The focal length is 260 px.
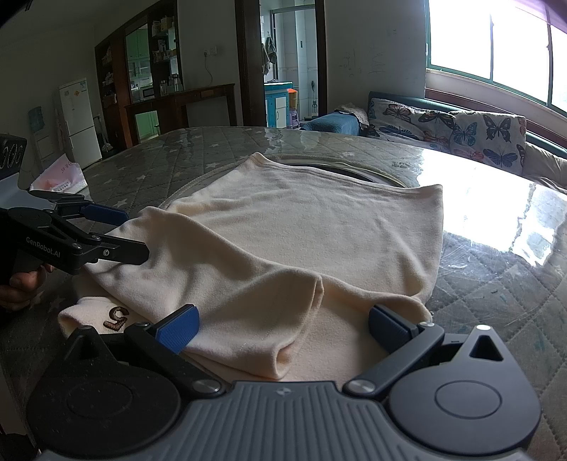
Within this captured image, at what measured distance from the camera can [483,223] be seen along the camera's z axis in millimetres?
252

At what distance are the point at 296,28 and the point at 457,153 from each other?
3.451 meters

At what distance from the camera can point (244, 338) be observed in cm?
14.3

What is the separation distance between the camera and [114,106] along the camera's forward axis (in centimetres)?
304.5

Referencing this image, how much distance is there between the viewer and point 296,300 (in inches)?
6.26

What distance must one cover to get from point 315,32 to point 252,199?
174.86 inches

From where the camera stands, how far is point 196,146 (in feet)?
1.764

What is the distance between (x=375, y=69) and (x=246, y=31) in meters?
1.246

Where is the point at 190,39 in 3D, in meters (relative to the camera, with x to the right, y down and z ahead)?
(-1.015, -2.198, 1.988)

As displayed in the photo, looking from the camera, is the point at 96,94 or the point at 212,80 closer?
the point at 212,80

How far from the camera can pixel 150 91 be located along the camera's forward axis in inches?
138.58

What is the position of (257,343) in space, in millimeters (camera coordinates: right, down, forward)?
(-16, 52, 136)

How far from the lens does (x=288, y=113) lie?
10.697 ft

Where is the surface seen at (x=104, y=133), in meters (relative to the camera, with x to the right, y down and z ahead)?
(-3.038, -1.914, 3.296)

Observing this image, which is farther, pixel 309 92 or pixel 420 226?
pixel 309 92

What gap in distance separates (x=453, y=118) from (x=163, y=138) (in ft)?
5.347

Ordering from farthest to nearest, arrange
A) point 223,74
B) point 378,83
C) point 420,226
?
point 223,74 → point 378,83 → point 420,226

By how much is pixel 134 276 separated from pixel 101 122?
4662mm

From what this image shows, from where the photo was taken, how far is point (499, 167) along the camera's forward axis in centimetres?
119.3

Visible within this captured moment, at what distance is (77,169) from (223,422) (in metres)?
0.559

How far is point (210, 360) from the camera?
0.131m

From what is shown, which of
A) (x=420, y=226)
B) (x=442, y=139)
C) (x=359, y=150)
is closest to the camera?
(x=420, y=226)

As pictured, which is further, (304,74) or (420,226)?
(304,74)
